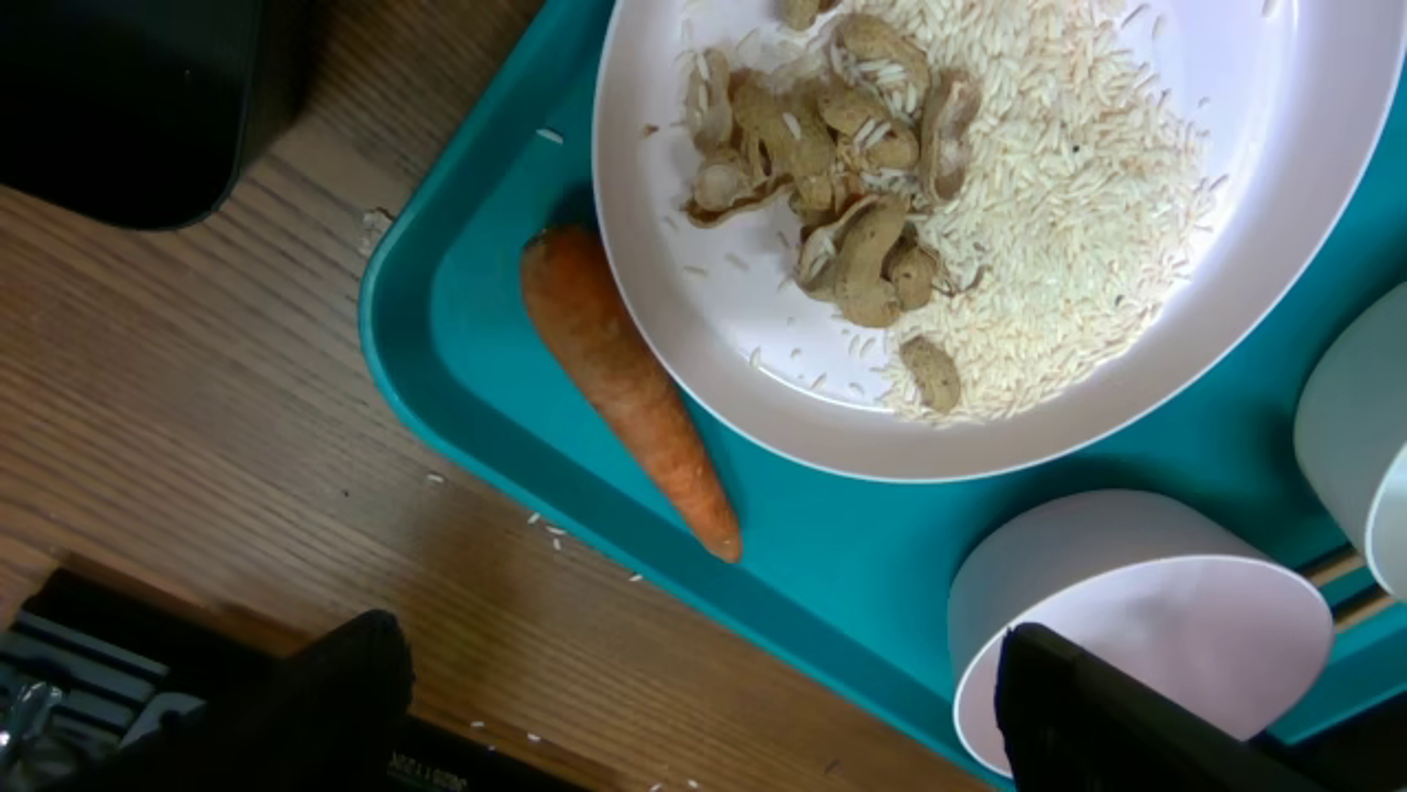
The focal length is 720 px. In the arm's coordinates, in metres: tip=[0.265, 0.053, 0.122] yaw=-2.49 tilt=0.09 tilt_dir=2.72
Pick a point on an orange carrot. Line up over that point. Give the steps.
Orange carrot: at (599, 348)
Going straight down, the gripper lands at: (687, 300)
Offset right in the image ≈ -0.023 m
Offset up in the image ≈ -0.005 m
Image right, in the arm's axes = (cos(yaw), sin(yaw)) = (cos(-2.49), sin(-2.49)) = (-0.795, -0.606)
Image up, in the arm's axes = (-sin(yaw), cos(yaw)) = (0.606, -0.795)
Move = offset right × image right + offset up × image up = -0.023 × (-0.795, -0.606) + (-0.005) × (0.606, -0.795) = (0.015, 0.018) m
Target = tip + move = (0.265, 0.053) + (0.015, 0.018) = (0.280, 0.071) m
Length of the move = √(0.015² + 0.018²) = 0.023 m
Lined up before the move (within 0.02 m)? 0.023 ≥ 0.02, so no
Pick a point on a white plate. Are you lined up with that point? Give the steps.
White plate: at (1298, 69)
Going straight down, the gripper lands at: (687, 300)
Offset right in the image ≈ 0.150 m
Offset up in the image ≈ 0.059 m
Image right, in the arm's axes = (cos(yaw), sin(yaw)) = (cos(-2.49), sin(-2.49)) = (-0.795, -0.606)
Image up, in the arm's axes = (-sin(yaw), cos(yaw)) = (0.606, -0.795)
Move = offset right × image right + offset up × image up = 0.150 × (-0.795, -0.606) + 0.059 × (0.606, -0.795) = (-0.083, -0.138) m
Target = tip + move = (0.265, 0.053) + (-0.083, -0.138) = (0.182, -0.085) m
Length of the move = √((-0.083)² + (-0.138)²) = 0.161 m
Lined up (within 0.02 m)? 0.161 ≥ 0.02, so no
